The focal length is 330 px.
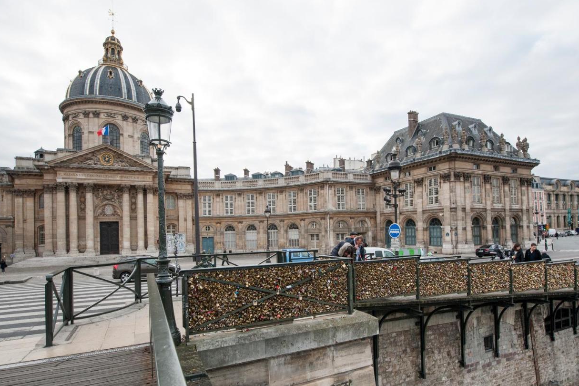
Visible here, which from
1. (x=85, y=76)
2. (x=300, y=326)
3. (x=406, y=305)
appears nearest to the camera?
(x=300, y=326)

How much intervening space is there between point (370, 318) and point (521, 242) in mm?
38666

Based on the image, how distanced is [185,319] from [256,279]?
1337 mm

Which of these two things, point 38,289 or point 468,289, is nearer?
point 468,289

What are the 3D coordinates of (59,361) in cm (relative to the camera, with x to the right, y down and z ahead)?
(-343, 252, 489)

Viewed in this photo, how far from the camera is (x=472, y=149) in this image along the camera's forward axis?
1353 inches

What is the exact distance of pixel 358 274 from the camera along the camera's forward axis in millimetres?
7604

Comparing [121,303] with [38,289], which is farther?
[38,289]

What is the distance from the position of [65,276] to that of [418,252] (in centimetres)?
2768

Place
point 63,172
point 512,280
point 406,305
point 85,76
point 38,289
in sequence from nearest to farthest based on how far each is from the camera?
point 406,305 < point 512,280 < point 38,289 < point 63,172 < point 85,76

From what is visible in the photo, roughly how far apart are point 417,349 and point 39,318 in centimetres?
1012

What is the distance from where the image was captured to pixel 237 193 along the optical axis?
42.4 meters

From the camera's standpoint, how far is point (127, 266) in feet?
55.8

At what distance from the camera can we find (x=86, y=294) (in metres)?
12.2

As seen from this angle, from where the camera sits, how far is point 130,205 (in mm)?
35179

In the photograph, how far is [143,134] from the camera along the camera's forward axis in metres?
42.5

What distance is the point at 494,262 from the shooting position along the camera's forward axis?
9.54m

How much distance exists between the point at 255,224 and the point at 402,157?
2040cm

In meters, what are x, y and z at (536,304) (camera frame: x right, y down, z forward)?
(8.49, 3.81, 11.11)

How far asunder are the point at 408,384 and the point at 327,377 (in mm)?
4166

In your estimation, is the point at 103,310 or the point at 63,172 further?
the point at 63,172

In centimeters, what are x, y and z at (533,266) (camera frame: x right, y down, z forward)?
(786, 237, 1043)

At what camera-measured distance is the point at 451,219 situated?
3280 cm
